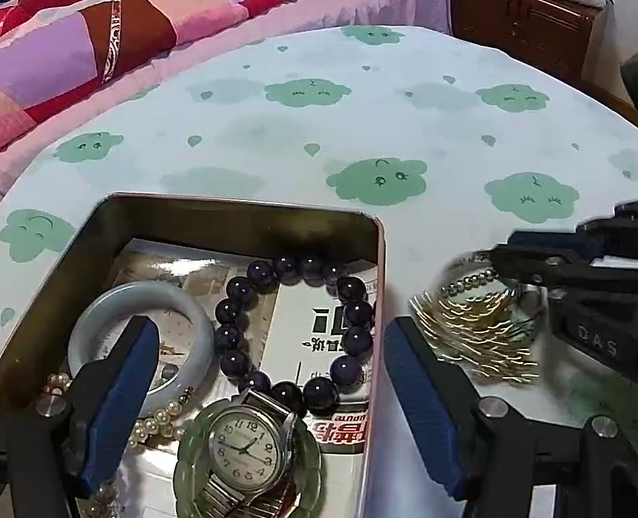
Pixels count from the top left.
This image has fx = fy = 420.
Q: Would you say the spot at pixel (426,195) is behind the spot at pixel (380,492), depth-wise, from the camera's view? Yes or no?
A: Yes
Q: Which is nearer in depth, the spot at pixel (232,336) or the spot at pixel (409,168)?
A: It looks like the spot at pixel (232,336) is nearer.
Q: Locate the patchwork quilt and estimate the distance from the camera (mm). If it isn't there, say not visible.
A: (130,21), 675 mm
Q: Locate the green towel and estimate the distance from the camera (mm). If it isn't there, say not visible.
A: not visible
